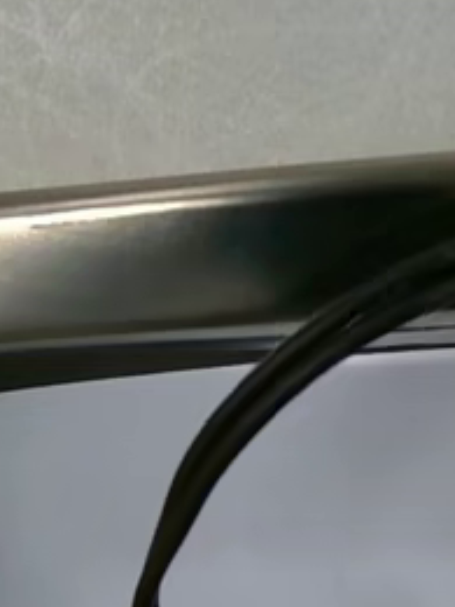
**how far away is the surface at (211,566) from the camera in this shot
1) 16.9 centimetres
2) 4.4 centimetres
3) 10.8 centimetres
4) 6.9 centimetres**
3

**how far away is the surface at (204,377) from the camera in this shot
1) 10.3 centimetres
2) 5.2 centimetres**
1

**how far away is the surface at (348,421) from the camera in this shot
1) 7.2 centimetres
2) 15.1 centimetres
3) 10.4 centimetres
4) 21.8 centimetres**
3

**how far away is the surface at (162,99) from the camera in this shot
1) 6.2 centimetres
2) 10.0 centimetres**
2

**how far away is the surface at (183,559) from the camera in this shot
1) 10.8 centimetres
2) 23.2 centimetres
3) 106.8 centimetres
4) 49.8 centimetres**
1

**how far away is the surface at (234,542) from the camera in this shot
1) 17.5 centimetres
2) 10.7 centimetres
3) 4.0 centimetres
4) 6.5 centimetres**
2

